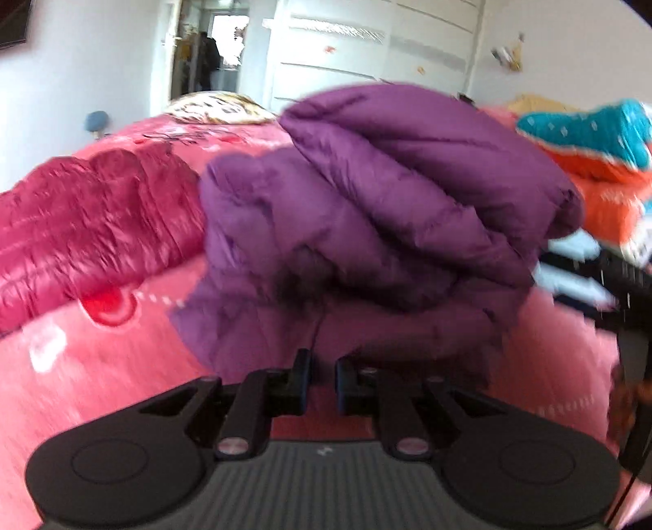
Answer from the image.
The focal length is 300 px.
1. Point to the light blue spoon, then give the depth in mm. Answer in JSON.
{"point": null, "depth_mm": null}
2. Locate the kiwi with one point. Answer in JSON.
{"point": null}
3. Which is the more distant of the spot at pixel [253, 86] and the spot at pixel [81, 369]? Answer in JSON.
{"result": "spot at pixel [253, 86]"}
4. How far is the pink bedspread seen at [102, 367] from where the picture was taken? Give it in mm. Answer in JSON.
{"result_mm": 188}
